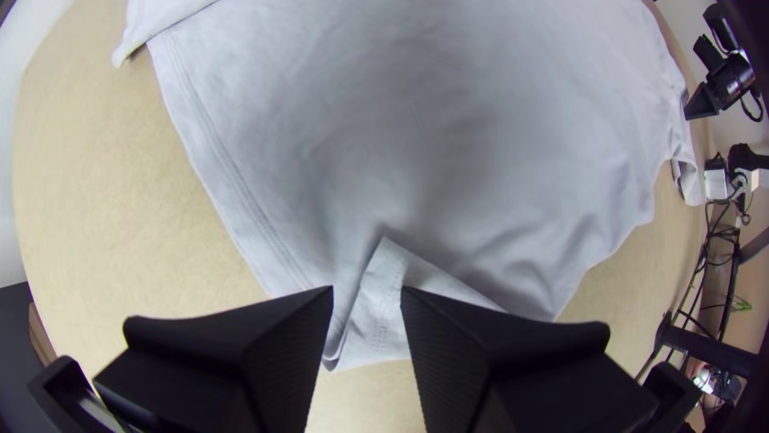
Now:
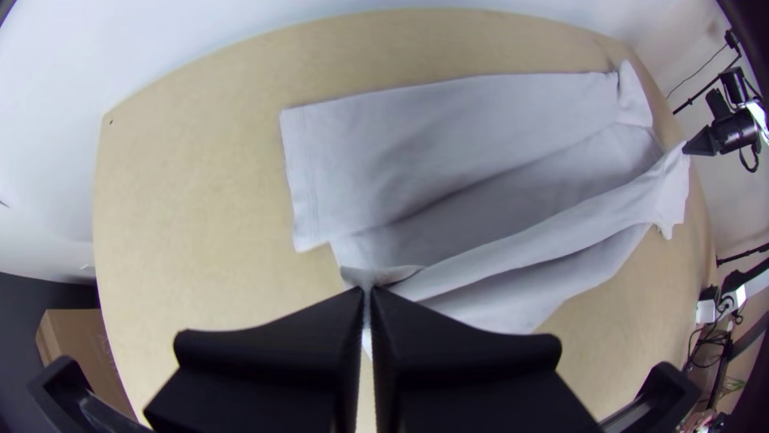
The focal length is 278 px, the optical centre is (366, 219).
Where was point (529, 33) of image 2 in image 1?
out of view
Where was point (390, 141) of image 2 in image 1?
out of view
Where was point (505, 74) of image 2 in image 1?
out of view
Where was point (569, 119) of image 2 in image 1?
out of view
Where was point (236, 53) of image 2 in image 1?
out of view
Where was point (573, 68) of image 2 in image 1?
out of view
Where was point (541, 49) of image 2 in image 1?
out of view
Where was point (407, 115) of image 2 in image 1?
out of view
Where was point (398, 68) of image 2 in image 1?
out of view
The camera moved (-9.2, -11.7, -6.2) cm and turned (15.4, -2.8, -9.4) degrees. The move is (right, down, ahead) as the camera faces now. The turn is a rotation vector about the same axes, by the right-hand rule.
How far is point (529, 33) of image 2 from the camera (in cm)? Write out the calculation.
Match in image 1: out of view, so can't triangulate
Depth ≈ 31.4 cm
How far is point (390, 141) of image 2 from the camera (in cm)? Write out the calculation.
Match in image 1: out of view, so can't triangulate
Depth ≈ 23.9 cm
